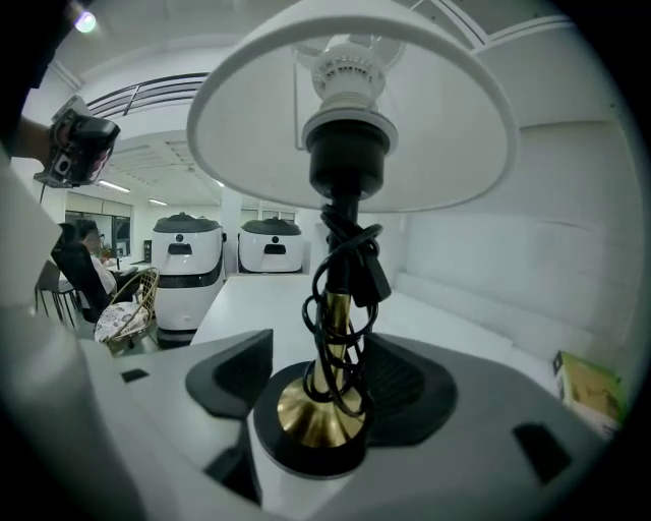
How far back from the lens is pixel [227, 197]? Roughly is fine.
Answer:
1654 mm.
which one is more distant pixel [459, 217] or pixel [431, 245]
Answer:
Pixel [431, 245].
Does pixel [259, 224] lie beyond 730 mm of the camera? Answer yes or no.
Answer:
Yes.
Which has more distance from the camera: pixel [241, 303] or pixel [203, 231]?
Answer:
Pixel [203, 231].
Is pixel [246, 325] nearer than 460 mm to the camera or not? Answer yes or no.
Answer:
Yes.
